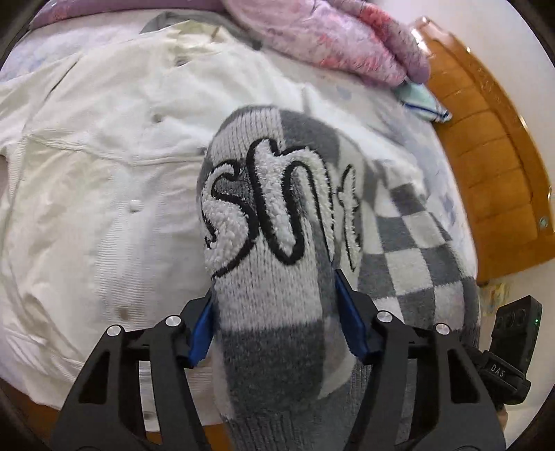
Guess how far the point at (x=329, y=308) is from the lens.
Depth: 9.1 cm.

What's the range from the camera to the checkered grey sweater near (x=278, y=243)?
It's 9.0 cm away.

Distance of the white jacket near (x=104, y=173) relative to the point at (x=392, y=64)?
Close to 85.8 cm.

Where along the depth axis is the point at (x=178, y=167), counting from the camera?
About 20.5 cm.

I'm trying to figure out if the point at (x=269, y=226) or the white jacket near (x=104, y=173) is closer to the camera. Which?
The point at (x=269, y=226), by the look of it.

